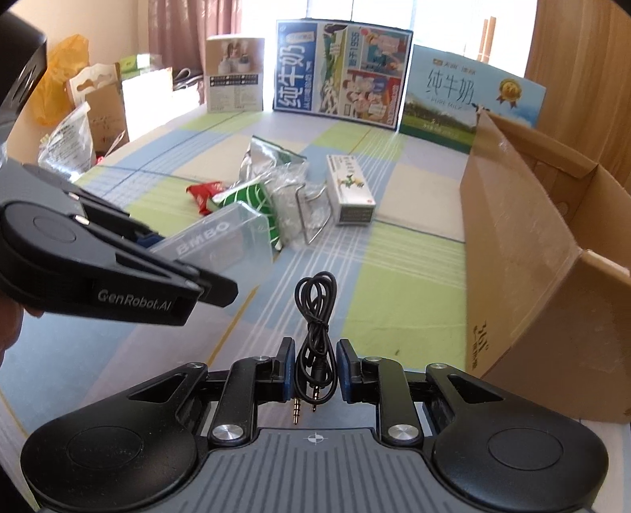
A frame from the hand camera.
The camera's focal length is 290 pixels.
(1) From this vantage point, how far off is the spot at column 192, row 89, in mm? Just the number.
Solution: 1325
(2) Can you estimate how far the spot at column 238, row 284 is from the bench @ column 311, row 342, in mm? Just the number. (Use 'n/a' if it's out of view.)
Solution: n/a
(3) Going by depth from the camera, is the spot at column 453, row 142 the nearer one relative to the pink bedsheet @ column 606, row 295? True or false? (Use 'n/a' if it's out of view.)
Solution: n/a
